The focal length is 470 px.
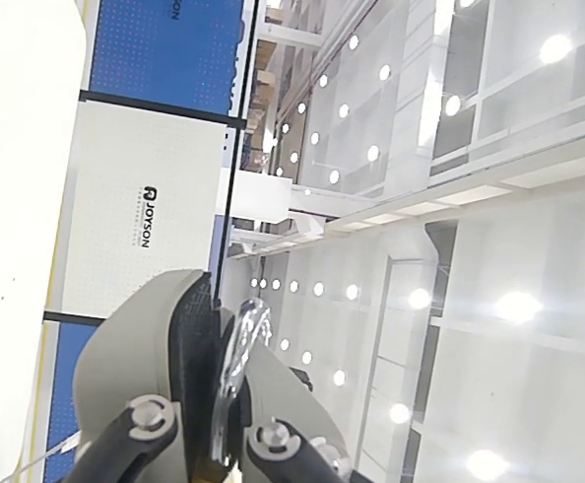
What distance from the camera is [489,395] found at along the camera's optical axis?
7.45m

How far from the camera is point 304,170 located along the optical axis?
10.69 metres

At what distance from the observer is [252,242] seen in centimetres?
1091.6

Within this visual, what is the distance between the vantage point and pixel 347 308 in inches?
400.41

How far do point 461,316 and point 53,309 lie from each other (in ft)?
23.01

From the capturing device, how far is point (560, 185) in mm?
7131

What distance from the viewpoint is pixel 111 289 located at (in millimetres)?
2983

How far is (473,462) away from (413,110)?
5.99m

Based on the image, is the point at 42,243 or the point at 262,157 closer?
the point at 42,243

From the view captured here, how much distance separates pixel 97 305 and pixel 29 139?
277.1 cm

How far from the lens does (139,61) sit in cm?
303.5

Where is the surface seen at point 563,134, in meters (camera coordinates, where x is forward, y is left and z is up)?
(6.554, -3.381, 1.311)

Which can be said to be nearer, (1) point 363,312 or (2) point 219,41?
(2) point 219,41

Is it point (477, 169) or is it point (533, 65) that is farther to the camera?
point (477, 169)

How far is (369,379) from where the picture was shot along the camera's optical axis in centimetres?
936.4

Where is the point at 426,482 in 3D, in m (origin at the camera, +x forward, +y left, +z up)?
(7.986, -2.380, -4.166)

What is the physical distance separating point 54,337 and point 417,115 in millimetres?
7560

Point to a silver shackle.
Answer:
(240,349)
